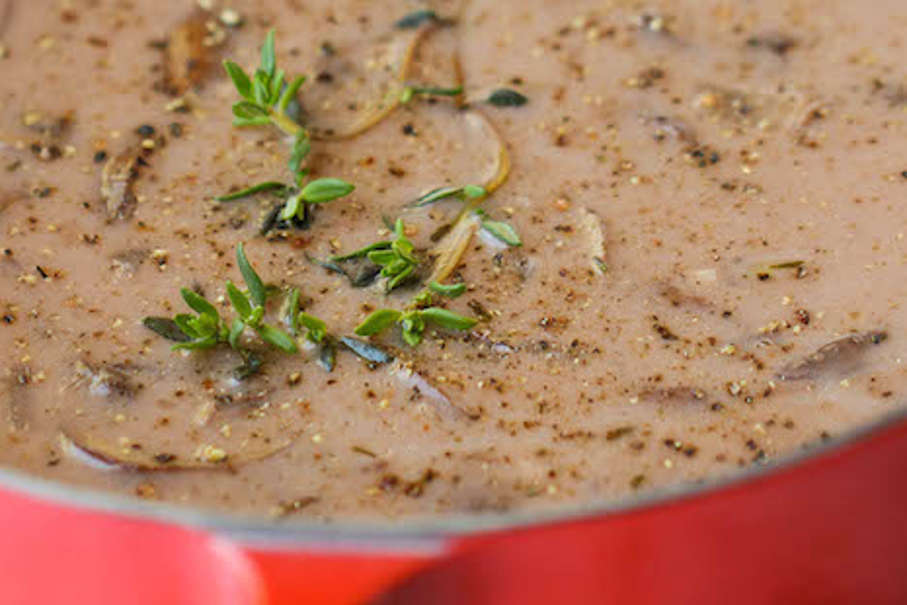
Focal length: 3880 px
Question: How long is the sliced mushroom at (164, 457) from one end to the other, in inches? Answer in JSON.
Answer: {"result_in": 1.5}

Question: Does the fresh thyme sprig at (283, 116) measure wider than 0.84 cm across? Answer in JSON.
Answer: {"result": true}

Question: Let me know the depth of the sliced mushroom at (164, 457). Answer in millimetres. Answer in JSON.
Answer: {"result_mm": 624}

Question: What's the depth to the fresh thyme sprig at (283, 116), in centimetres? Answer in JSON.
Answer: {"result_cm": 68.3}

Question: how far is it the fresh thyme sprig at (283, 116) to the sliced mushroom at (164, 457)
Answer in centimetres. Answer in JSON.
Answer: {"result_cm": 8.4}

